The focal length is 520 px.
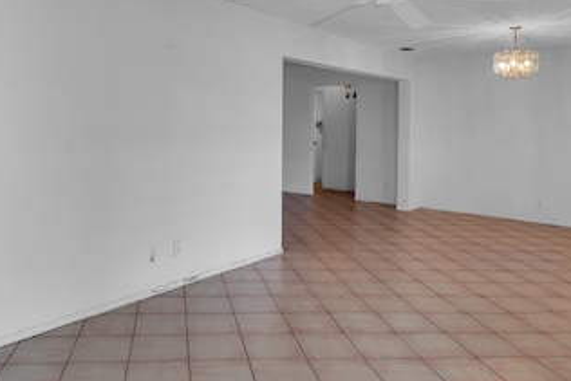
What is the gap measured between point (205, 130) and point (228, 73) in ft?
1.98

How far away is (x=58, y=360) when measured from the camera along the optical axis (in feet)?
9.69

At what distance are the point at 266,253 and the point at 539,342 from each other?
244 centimetres

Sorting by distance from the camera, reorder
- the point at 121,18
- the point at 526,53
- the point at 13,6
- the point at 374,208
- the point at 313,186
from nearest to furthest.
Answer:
1. the point at 13,6
2. the point at 121,18
3. the point at 526,53
4. the point at 374,208
5. the point at 313,186

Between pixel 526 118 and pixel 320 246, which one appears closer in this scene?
pixel 320 246

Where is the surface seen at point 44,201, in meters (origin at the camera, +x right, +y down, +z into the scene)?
(-1.54, 0.07, 3.17)

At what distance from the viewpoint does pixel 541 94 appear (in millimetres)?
7710

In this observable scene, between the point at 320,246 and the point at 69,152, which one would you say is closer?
the point at 69,152

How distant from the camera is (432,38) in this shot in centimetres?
651

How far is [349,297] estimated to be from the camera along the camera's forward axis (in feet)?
14.4

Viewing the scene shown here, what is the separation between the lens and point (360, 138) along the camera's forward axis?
30.6 feet

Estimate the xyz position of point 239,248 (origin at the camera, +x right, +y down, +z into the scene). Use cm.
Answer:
(-46, 52, 500)

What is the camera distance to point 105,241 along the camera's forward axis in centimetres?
362

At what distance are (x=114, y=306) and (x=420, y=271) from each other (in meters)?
2.85

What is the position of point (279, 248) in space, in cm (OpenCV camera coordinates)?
(-11, 58, 560)

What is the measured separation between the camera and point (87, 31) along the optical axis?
3294mm

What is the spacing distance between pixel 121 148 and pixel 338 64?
11.3 ft

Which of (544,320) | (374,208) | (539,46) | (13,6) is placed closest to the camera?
(13,6)

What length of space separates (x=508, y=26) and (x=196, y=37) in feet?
11.3

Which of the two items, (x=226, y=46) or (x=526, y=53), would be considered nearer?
(x=226, y=46)

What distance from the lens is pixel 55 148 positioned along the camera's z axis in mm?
3191

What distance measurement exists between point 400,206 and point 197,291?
510cm

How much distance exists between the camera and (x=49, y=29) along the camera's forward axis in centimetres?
306
